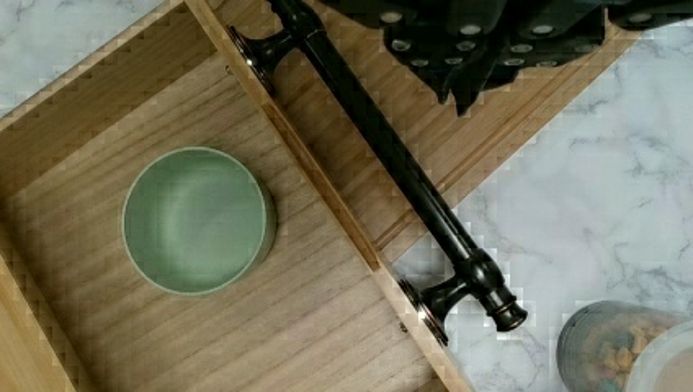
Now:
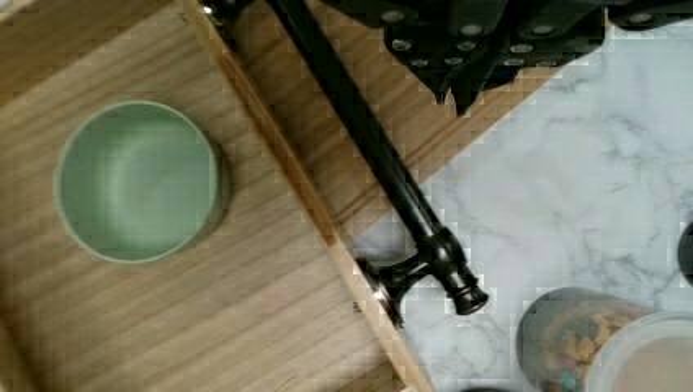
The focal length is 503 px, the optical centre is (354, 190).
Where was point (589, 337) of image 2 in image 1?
[626, 347]
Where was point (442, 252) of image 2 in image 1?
[479, 272]
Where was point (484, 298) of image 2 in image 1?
[523, 314]
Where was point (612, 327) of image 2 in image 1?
[648, 337]
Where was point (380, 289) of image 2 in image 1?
[423, 310]
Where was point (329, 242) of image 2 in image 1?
[372, 268]
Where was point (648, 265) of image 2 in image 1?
[680, 276]
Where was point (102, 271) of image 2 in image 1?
[164, 303]
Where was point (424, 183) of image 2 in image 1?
[456, 208]
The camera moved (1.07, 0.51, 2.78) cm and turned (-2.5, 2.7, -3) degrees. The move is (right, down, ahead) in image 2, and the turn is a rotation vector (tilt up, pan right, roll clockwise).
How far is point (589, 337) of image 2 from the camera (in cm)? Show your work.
In image 1: (626, 347)
Lens distortion: small
Without the rotation = (626, 347) rotated by (2.5, -2.7, 3) degrees = (585, 333)
Disparity in x = 585 - 589 = -4 px, too small to triangulate
Depth by eye ≈ 31.5 cm
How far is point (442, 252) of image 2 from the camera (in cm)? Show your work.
In image 1: (479, 272)
Lens distortion: small
Without the rotation = (479, 272) rotated by (2.5, -2.7, 3) degrees = (450, 255)
Disparity in x = 450 - 442 = 8 px, too small to triangulate
Depth by eye ≈ 32.9 cm
